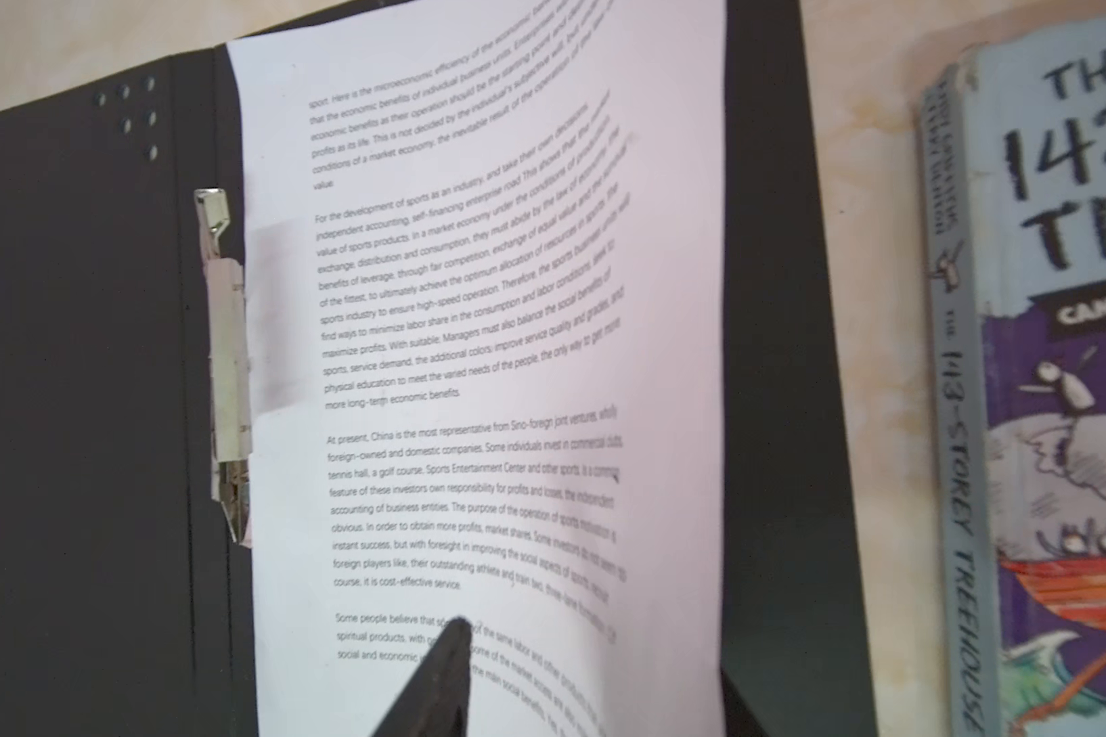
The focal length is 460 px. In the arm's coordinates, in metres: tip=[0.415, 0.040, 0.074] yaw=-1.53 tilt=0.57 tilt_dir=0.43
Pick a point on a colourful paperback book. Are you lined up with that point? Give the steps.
Colourful paperback book: pixel (1079, 397)
Where the gripper would land: (601, 554)
Gap right in the picture ≈ 0.121 m
Gap up in the picture ≈ 0.047 m
Picture right, in the arm's axes = (cos(yaw), sin(yaw)) = (cos(-1.53), sin(-1.53)) = (0.041, -0.999)
Picture up, in the arm's axes = (-sin(yaw), cos(yaw)) = (0.999, 0.041)
Move = gap right × picture right + gap up × picture up = 0.121 × (0.041, -0.999) + 0.047 × (0.999, 0.041) = (0.052, -0.119) m
Target = tip + move = (0.415, 0.040) + (0.052, -0.119) = (0.467, -0.079) m
Length of the move = √(0.052² + (-0.119)²) = 0.130 m
Lined up (within 0.02 m)? 0.130 ≥ 0.02, so no
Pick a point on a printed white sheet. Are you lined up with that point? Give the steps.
Printed white sheet: pixel (482, 329)
Where the gripper would land: (601, 554)
Gap right in the picture ≈ -0.043 m
Gap up in the picture ≈ 0.073 m
Picture right, in the arm's axes = (cos(yaw), sin(yaw)) = (cos(-1.53), sin(-1.53)) = (0.041, -0.999)
Picture up, in the arm's axes = (-sin(yaw), cos(yaw)) = (0.999, 0.041)
Move = gap right × picture right + gap up × picture up = -0.043 × (0.041, -0.999) + 0.073 × (0.999, 0.041) = (0.071, 0.046) m
Target = tip + move = (0.415, 0.040) + (0.071, 0.046) = (0.486, 0.086) m
Length of the move = √(0.071² + 0.046²) = 0.085 m
Lined up (within 0.02 m)? 0.085 ≥ 0.02, so no
